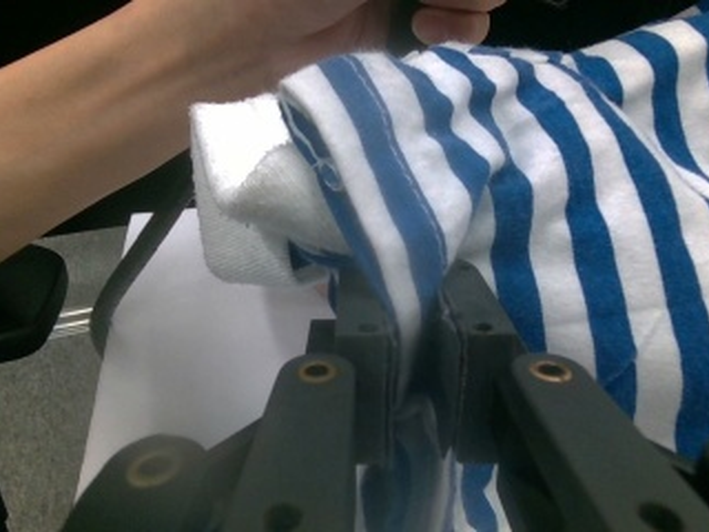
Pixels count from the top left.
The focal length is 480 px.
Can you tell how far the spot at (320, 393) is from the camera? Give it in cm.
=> 6.4cm
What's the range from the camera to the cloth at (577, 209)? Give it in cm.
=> 11.2cm
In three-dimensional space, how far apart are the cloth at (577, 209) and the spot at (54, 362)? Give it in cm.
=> 127.9cm
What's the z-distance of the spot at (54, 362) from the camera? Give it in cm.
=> 112.1cm
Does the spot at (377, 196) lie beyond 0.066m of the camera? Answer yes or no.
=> yes
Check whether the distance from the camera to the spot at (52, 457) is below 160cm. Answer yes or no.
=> yes
